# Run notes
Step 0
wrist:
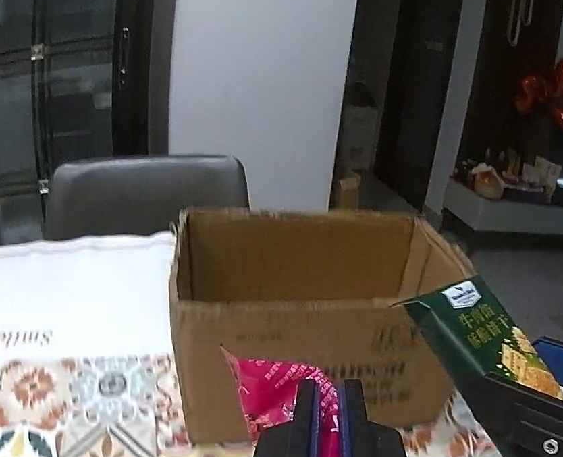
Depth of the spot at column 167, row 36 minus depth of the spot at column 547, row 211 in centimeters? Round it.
-106 cm
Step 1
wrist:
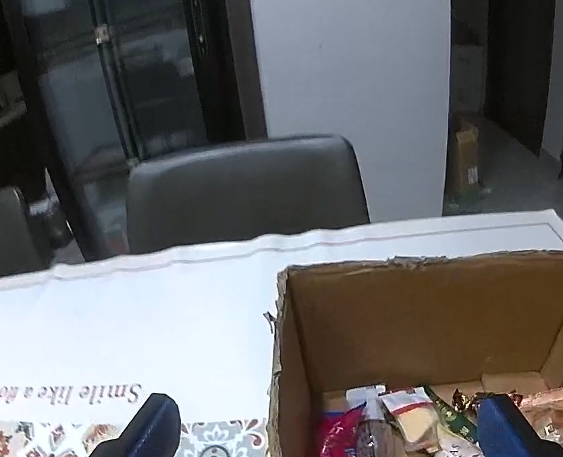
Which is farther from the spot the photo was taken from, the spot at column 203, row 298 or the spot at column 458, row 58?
The spot at column 458, row 58
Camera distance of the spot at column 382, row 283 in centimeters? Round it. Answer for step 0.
43 cm
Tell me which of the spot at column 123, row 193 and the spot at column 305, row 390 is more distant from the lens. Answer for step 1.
The spot at column 123, row 193
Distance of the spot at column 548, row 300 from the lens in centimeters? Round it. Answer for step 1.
27 cm
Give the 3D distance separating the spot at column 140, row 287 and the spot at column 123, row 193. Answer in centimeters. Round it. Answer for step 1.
111 cm
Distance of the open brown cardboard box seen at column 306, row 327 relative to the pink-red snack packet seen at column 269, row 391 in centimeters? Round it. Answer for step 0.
13 cm
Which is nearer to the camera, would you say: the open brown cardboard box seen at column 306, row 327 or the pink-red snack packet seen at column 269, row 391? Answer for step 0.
The pink-red snack packet
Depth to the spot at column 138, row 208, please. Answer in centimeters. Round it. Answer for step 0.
70 cm
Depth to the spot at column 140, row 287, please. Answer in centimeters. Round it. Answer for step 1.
54 cm
